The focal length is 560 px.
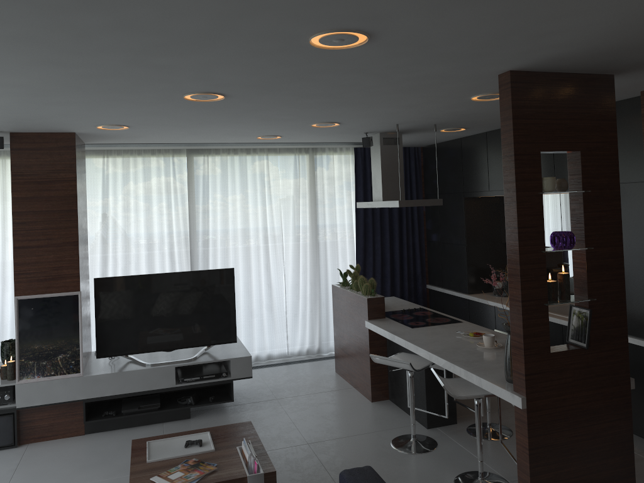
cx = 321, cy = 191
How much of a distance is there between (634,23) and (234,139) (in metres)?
4.04

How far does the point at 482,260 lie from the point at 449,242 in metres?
0.45

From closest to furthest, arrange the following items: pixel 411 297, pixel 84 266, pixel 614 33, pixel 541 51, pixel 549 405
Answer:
pixel 614 33, pixel 541 51, pixel 549 405, pixel 84 266, pixel 411 297

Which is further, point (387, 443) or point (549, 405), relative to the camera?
point (387, 443)

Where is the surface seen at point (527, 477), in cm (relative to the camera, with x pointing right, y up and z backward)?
(112, -156, -303)

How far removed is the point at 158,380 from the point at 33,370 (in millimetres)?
1000

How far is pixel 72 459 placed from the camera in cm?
421

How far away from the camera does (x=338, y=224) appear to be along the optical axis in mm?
7016

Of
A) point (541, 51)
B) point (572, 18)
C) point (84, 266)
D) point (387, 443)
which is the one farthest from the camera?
point (84, 266)

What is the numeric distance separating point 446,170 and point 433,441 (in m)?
3.32

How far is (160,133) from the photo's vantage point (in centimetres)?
501

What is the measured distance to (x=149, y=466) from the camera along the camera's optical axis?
3.30 m

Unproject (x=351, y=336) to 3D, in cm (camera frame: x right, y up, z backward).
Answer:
(30, -146, -560)

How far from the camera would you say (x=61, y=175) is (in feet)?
15.3

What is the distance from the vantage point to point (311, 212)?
22.6 ft

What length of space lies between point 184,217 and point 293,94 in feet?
11.1

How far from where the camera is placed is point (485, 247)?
21.0ft

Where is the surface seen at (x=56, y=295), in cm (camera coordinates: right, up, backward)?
(-220, -86, -462)

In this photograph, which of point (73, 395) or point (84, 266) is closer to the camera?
point (73, 395)

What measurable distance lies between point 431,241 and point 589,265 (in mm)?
3927

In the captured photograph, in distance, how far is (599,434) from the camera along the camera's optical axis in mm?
3164

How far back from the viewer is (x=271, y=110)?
4.04 meters

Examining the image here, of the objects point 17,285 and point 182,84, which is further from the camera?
point 17,285
